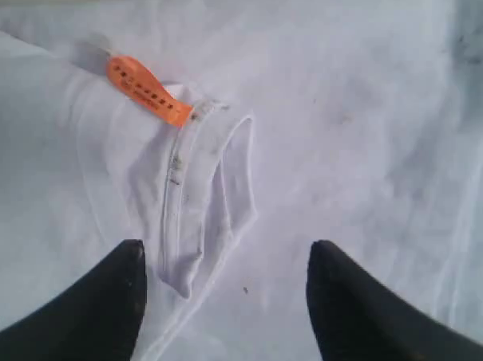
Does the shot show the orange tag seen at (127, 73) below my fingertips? no
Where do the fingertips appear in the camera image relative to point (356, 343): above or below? above
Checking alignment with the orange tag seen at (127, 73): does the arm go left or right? left
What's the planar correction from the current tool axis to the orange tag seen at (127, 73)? left by 2.2 inches, up by 1.6 inches
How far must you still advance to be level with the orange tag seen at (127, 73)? roughly 5.2 inches
